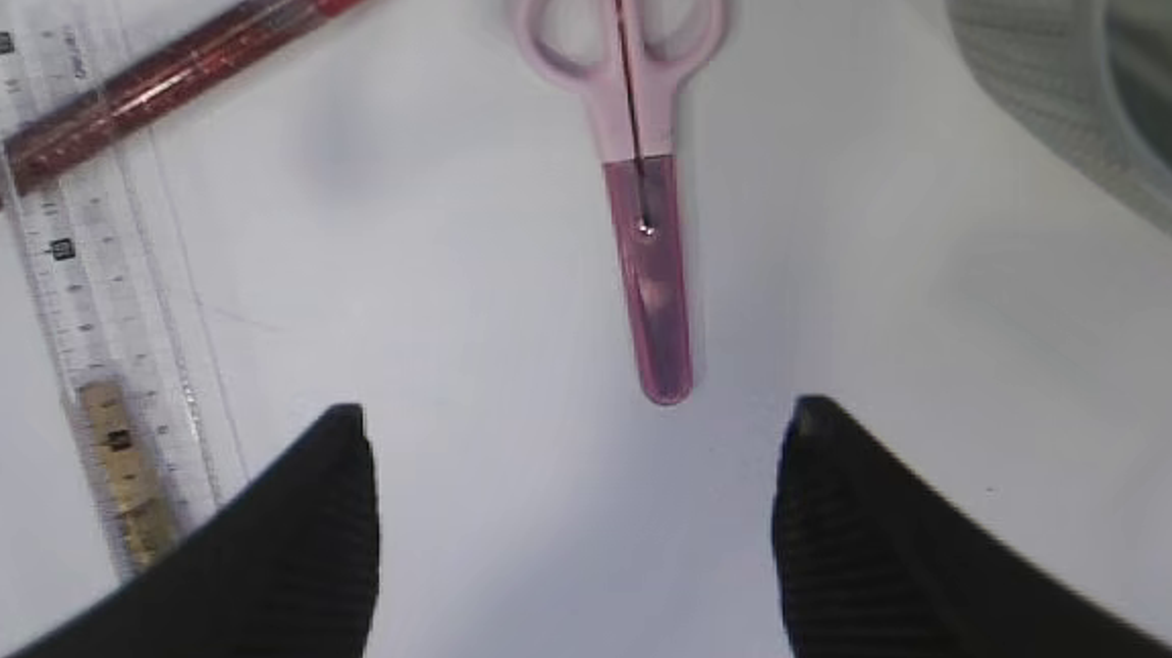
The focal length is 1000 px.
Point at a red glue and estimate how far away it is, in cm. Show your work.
Position in the image: (194, 66)
Edges: (204, 21), (235, 74)
Span in pixels = √((235 − 204)² + (74 − 21)²) = 61 px
Actual span ≈ 1.5 cm
Distance = focal length × actual span / span in pixels = 1000 × 1.5 / 61 = 24.6 cm
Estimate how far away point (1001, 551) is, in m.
0.085
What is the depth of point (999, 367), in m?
0.283
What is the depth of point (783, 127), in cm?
26.7
